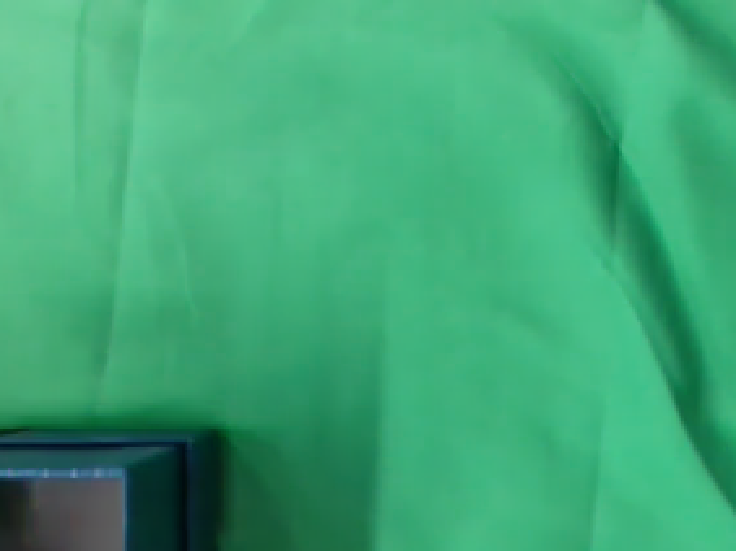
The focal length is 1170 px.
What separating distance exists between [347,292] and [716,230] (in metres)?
0.135

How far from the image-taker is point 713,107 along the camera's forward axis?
409 mm

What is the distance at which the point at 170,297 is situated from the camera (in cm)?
43.8

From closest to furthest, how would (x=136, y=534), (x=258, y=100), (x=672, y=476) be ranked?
(x=136, y=534), (x=672, y=476), (x=258, y=100)

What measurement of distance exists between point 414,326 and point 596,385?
0.227 feet

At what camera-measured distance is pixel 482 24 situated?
424 millimetres

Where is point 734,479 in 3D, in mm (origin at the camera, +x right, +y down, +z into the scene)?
(130, 73, 403)

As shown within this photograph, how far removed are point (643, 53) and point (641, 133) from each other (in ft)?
0.095

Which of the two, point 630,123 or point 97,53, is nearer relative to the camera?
point 630,123

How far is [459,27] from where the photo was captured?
42.5cm

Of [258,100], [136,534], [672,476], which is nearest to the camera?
[136,534]

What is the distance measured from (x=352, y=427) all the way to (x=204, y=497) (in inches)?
2.21

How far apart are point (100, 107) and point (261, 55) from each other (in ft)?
0.199

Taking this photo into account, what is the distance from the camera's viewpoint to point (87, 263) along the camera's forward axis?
1.452 feet

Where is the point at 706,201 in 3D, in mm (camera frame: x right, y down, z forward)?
(120, -27, 409)

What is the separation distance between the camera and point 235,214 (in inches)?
17.15

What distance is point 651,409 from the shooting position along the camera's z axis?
0.409 m

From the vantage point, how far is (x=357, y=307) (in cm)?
42.8

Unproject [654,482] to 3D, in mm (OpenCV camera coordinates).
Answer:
(101, 74, 408)

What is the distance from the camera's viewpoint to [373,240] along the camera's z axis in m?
0.428

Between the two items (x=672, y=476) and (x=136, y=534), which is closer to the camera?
(x=136, y=534)

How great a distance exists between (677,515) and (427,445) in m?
0.093

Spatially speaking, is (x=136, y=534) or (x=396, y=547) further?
(x=396, y=547)
